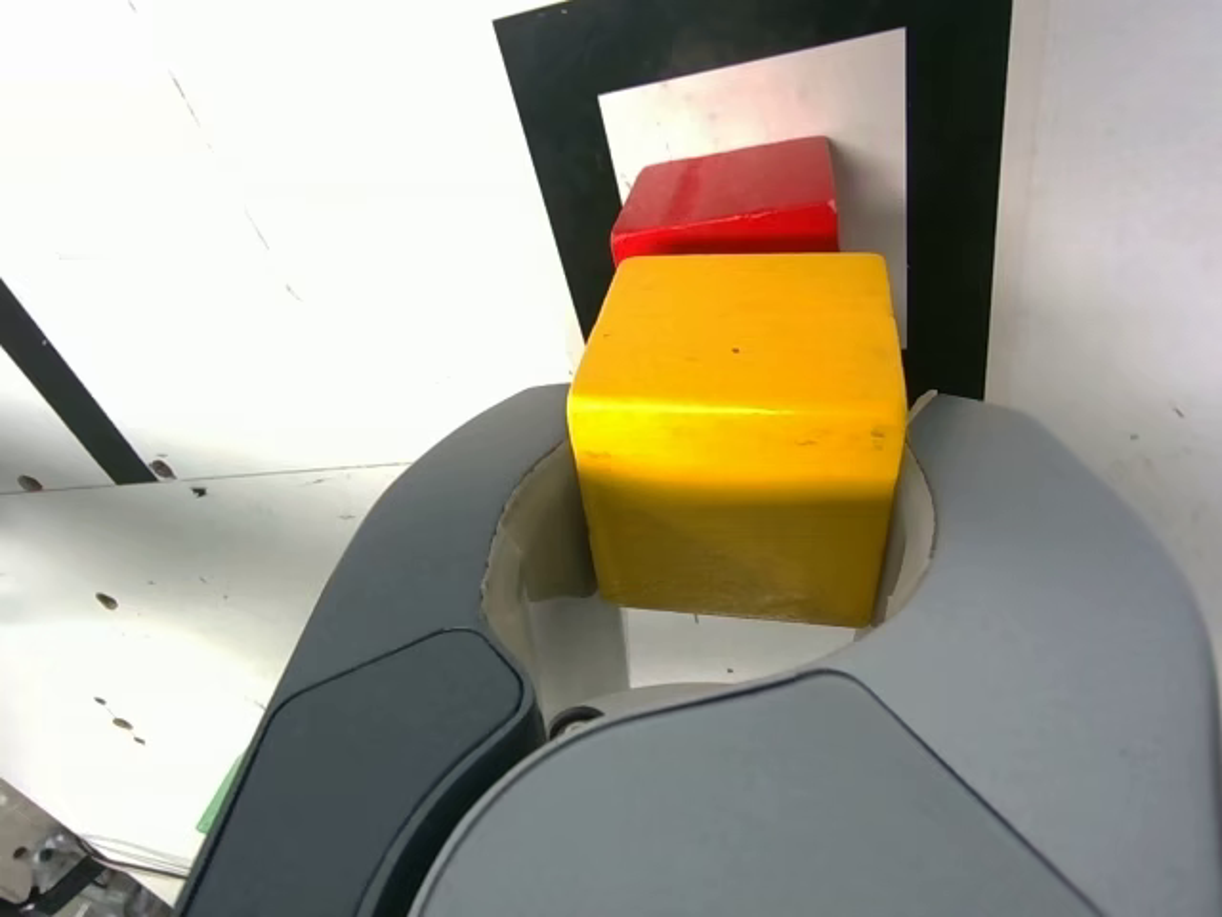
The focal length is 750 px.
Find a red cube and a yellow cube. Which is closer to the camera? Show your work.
Red cube: pixel (728, 199), depth ≈ 13.5 cm
Yellow cube: pixel (739, 430), depth ≈ 9.0 cm
Compare the depths: 9.0 < 13.5
Answer: yellow cube
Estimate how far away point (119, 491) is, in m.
0.272
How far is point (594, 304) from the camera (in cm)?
18.9
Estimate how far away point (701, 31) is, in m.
0.147
